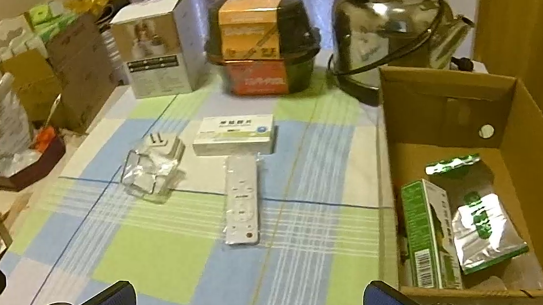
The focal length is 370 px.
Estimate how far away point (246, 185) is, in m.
0.49
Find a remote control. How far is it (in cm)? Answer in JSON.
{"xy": [240, 168], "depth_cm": 51.2}
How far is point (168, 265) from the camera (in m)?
0.44
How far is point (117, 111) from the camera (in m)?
0.72
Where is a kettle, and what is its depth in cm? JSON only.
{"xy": [392, 20], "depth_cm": 49.1}
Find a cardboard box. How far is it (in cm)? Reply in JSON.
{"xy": [156, 35], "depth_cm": 62.7}
